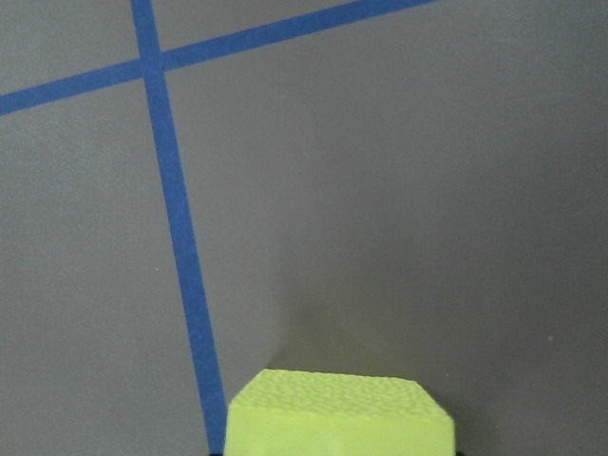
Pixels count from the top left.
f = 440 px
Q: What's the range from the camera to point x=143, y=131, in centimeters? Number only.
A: 20.5
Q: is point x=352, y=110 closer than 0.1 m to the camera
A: No.
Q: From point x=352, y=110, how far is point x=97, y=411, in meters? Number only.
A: 0.173
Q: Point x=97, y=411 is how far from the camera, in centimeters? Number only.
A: 19.1
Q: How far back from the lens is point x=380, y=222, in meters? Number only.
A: 0.190
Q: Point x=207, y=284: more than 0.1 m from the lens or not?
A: Yes.
